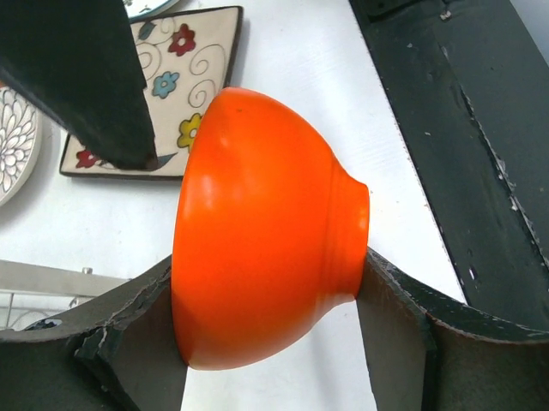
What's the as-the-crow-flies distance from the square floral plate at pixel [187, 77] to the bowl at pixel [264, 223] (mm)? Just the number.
375
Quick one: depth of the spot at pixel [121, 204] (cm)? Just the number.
42.2
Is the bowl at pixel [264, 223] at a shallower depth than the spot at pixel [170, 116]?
yes
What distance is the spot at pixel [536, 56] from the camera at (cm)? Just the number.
31.4
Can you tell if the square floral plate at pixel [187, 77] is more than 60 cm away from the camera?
no
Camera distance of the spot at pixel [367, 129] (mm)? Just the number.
349
